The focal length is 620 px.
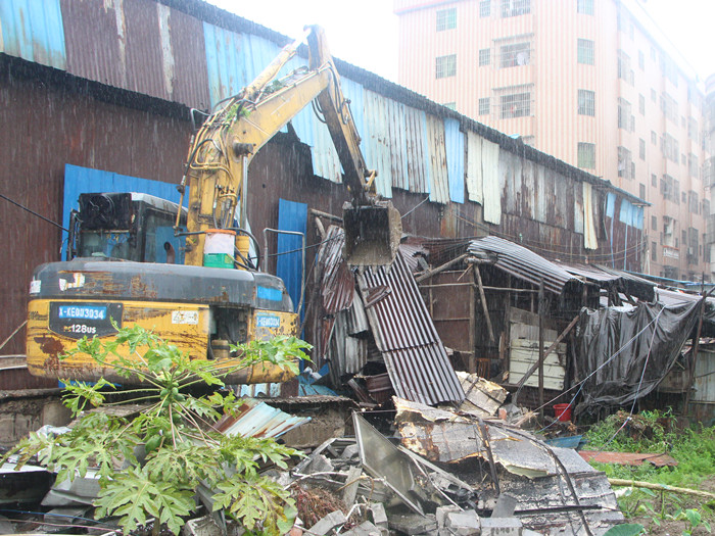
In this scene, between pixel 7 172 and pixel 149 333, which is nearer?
pixel 149 333

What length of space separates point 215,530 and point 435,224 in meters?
13.4

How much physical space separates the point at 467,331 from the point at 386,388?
234cm

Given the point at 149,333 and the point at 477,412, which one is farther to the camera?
the point at 477,412

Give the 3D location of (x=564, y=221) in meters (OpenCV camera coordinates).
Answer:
(7.59, -1.72, 22.59)

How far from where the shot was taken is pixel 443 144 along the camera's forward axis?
55.4 feet

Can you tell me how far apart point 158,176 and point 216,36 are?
2.89 meters

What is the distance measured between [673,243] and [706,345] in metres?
32.9

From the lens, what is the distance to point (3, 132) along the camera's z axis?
9.06 meters

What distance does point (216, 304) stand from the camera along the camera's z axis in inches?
249

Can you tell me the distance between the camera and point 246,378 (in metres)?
6.55

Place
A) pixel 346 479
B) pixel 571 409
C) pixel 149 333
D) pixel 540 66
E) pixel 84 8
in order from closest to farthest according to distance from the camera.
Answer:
pixel 149 333
pixel 346 479
pixel 84 8
pixel 571 409
pixel 540 66

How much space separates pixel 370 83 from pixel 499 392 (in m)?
8.06

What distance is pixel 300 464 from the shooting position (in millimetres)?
6277

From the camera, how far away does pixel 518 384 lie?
12.1 metres

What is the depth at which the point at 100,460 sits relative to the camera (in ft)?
12.0

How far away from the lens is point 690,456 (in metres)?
8.97

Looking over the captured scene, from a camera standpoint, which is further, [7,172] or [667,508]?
[7,172]

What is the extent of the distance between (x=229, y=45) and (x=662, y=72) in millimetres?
39229

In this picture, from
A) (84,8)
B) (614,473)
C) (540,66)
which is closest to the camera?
(614,473)

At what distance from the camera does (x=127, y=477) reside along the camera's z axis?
12.0 ft

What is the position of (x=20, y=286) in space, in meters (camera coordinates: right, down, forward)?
(-5.01, 0.27, 9.17)

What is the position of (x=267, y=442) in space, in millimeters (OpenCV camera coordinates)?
(-599, 1158, 4082)
